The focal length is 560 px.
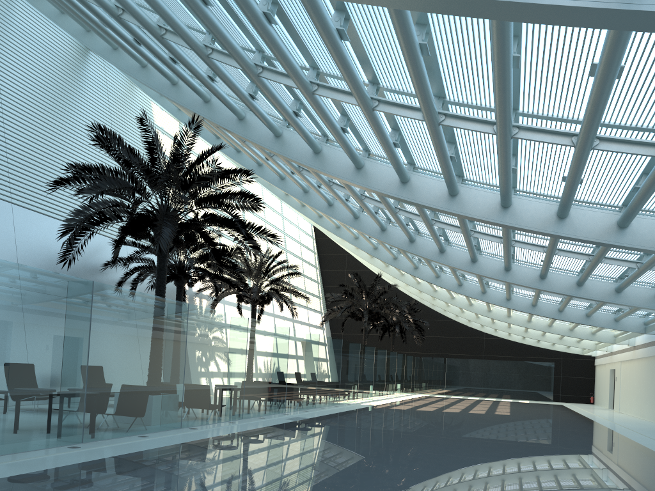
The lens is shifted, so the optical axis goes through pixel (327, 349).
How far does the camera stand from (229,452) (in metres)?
9.20

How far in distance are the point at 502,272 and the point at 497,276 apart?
0.60 feet

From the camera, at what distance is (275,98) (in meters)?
8.91

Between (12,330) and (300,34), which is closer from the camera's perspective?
(300,34)

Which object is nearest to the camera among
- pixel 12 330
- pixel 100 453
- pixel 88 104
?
pixel 12 330

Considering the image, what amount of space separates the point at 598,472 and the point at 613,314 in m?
13.1

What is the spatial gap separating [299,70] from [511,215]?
4540mm

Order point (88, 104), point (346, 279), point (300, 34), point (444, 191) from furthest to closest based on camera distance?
1. point (346, 279)
2. point (88, 104)
3. point (444, 191)
4. point (300, 34)

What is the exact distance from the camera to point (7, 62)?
16.8 meters

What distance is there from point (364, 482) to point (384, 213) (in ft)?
35.2

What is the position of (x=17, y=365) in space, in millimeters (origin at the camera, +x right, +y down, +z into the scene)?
(-4317, 225, 7769)

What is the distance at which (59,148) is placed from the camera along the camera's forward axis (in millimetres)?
18263

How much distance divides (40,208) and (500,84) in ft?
50.9

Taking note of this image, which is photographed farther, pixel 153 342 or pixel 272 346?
pixel 272 346

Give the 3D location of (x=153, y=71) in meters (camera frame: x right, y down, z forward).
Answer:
(-3.85, -6.15, 12.37)

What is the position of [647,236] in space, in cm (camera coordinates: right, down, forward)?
(524, -185, 915)

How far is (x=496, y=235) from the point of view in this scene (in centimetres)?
1288

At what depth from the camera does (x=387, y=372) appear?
1220 inches

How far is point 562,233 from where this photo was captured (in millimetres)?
9553

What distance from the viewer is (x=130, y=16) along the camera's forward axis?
9029 millimetres

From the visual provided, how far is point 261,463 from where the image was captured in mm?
8333

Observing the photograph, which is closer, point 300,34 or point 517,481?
point 300,34

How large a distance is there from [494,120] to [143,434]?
796 cm
